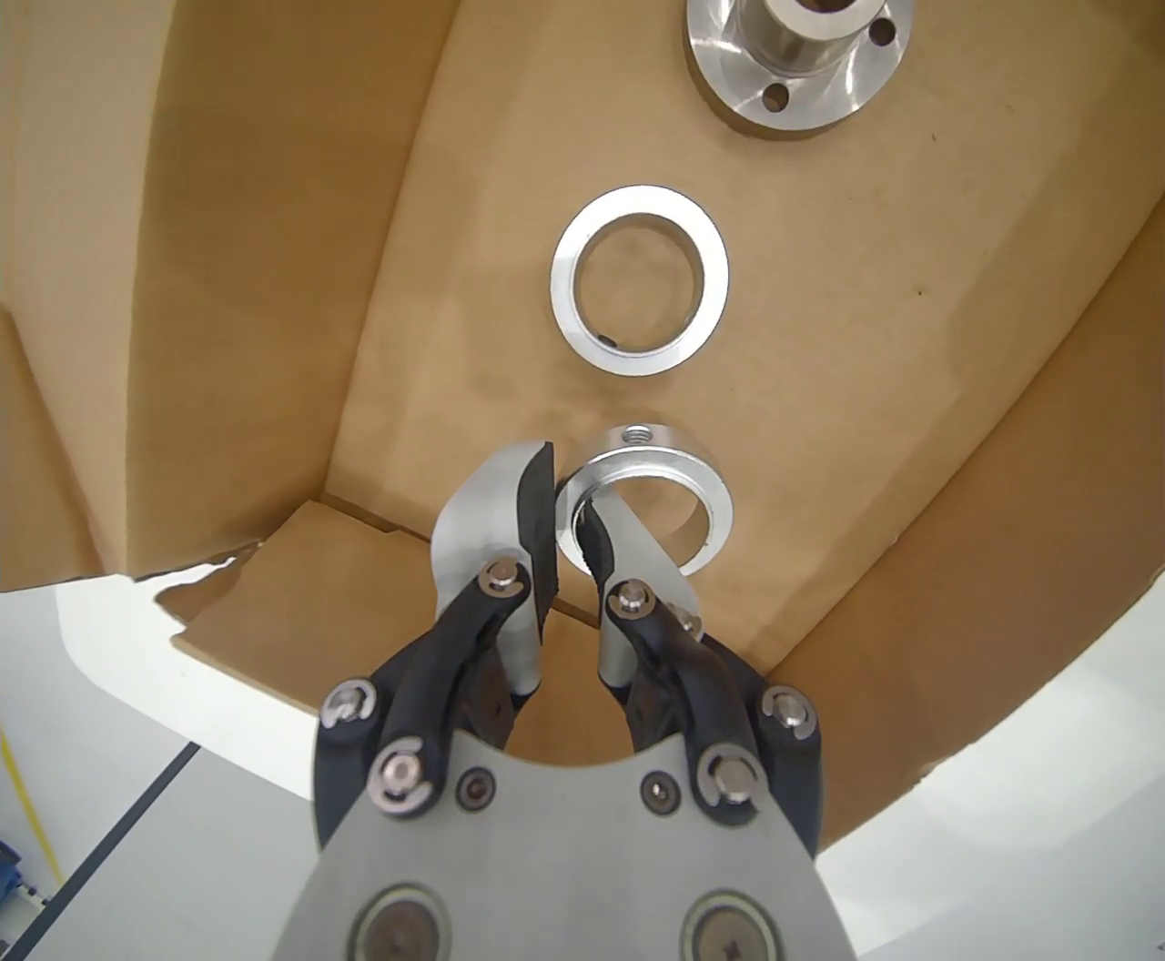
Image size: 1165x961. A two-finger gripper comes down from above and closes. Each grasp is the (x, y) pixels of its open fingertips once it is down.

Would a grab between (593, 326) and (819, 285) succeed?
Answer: No

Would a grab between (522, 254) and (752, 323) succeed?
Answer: Yes

